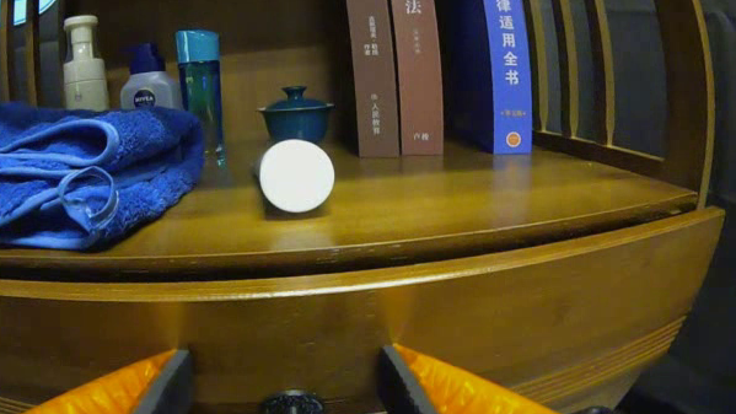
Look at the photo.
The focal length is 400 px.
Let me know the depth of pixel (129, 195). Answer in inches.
Approximately 6.4 inches.
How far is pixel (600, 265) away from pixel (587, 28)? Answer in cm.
Somewhere around 28.4 centimetres.
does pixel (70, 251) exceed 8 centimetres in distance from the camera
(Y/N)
Y
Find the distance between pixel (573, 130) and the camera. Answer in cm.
Roughly 33.4 centimetres.
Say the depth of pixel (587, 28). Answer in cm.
Looks like 30.0 centimetres.
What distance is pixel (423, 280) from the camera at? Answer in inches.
Close to 5.2 inches.
